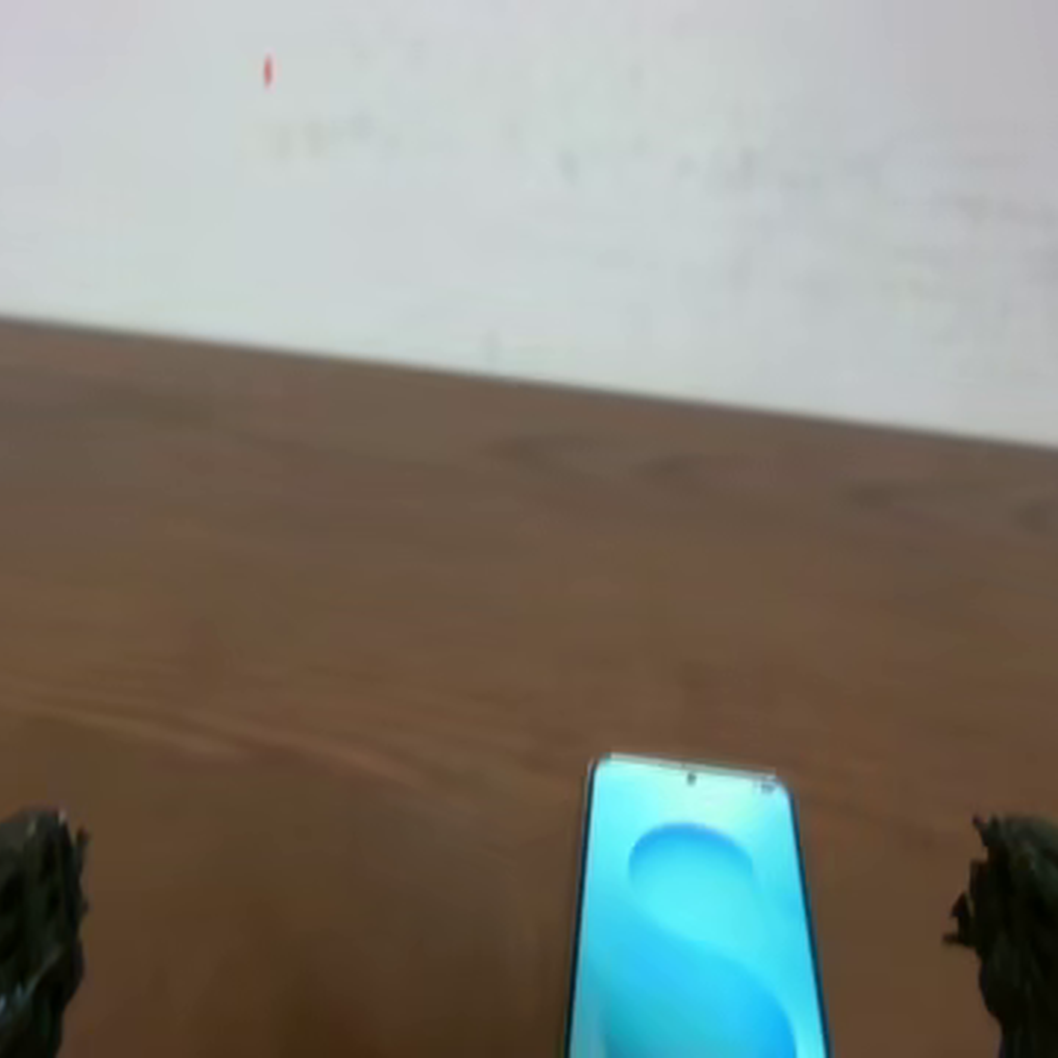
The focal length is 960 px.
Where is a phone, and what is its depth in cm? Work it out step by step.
Position in the image: (697, 959)
Edge pixels: (580, 906), (806, 906)
Size in the image = 806 - 580 = 226 px
True size ≈ 6.8 cm
Depth = focal length × true size / size in the image = 960 × 6.8 / 226 = 28.9 cm
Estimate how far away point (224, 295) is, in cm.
61.4
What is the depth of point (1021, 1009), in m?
0.091
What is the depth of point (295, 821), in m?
0.305
